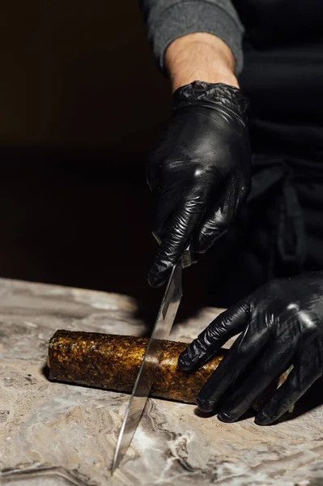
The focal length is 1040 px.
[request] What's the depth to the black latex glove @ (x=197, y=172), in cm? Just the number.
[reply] 90.8
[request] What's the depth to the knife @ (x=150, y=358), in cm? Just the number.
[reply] 85.4
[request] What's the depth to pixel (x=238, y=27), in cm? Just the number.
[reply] 106.5
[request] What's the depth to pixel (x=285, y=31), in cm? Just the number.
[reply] 101.7
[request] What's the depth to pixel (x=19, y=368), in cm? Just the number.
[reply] 92.7
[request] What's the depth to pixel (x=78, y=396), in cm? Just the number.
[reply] 88.6
